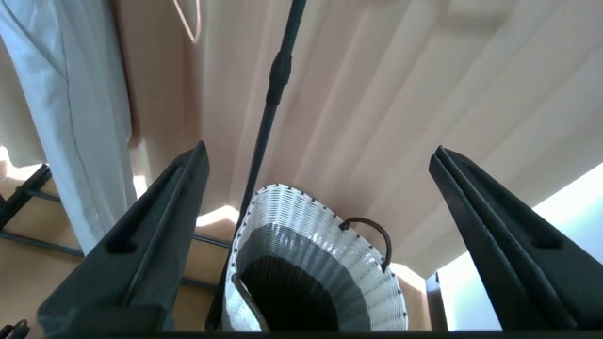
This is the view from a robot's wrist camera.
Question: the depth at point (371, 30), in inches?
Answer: Maybe 25.5in.

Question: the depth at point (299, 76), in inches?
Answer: Maybe 29.4in.

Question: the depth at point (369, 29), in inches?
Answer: Maybe 25.5in.

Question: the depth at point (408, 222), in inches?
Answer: Maybe 41.2in.

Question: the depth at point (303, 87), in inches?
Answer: Maybe 30.2in.

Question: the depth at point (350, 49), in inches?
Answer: Maybe 26.8in.

